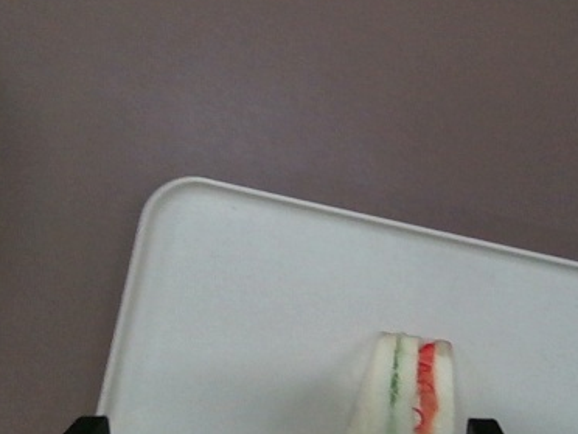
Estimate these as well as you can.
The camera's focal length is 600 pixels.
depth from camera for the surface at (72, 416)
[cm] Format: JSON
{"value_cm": 40}
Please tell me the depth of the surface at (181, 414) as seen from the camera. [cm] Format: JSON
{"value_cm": 40}
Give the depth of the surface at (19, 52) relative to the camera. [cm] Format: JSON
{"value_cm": 42}
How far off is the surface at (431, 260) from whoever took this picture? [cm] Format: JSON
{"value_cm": 40}
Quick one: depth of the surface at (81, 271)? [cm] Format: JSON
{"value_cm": 41}
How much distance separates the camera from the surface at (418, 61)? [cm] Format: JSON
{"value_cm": 41}
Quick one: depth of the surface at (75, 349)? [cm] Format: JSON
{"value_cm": 40}
